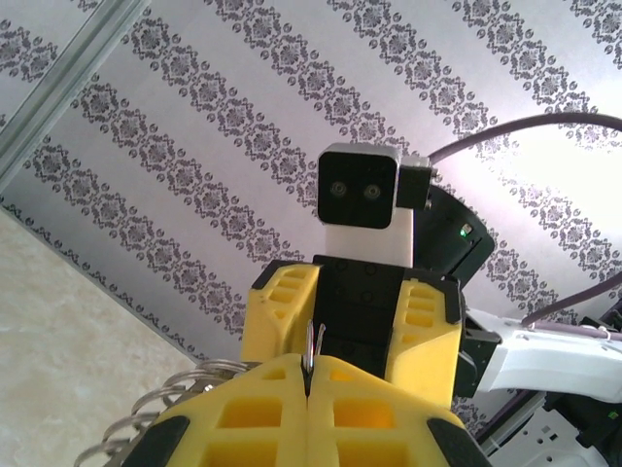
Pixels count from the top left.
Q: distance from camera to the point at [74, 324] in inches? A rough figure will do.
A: The camera is 19 inches from the point at [74, 324].
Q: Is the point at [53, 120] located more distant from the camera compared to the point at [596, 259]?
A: no
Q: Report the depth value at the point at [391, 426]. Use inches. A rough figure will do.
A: About 3 inches from the camera.
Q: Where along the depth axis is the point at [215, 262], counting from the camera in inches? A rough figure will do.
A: Roughly 27 inches.
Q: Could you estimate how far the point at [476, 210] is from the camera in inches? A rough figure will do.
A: I'd estimate 27 inches.
